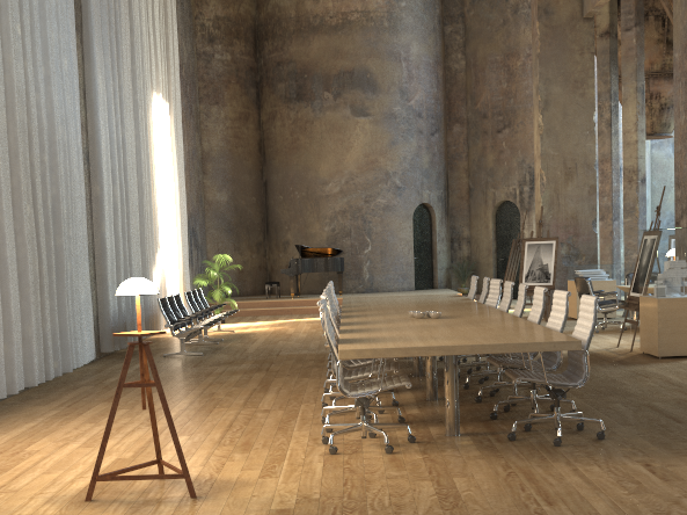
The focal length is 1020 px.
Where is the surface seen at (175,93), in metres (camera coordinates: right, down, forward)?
(-3.45, -3.35, 21.58)

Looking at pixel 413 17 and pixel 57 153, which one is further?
pixel 413 17

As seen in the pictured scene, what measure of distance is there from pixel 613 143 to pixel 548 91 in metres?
2.03

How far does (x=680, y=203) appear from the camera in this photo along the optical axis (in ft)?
43.4

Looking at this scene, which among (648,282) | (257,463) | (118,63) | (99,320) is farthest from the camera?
(648,282)

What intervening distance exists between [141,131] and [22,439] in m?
10.2

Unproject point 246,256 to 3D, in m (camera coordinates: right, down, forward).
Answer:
(-2.56, 0.01, 27.18)

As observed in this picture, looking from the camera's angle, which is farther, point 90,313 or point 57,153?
point 90,313

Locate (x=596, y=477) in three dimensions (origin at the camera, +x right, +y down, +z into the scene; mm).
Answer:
(1508, 1309, 5931)

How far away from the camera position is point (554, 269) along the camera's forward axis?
58.9 ft

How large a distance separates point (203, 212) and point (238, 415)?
58.0 feet

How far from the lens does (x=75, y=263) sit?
13.0m

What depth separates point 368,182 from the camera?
86.0 feet

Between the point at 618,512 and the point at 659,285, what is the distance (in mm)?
22076

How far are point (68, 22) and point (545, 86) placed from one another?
966cm

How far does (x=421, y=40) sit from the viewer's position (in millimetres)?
26897

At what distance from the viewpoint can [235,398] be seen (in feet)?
32.8

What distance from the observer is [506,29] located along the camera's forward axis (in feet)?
87.7

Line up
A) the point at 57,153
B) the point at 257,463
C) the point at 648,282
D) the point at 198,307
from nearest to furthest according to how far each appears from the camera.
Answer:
the point at 257,463 < the point at 57,153 < the point at 198,307 < the point at 648,282

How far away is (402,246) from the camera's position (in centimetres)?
2645

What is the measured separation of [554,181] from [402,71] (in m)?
7.94

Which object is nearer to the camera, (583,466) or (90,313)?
(583,466)

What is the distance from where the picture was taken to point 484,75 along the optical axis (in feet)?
89.5
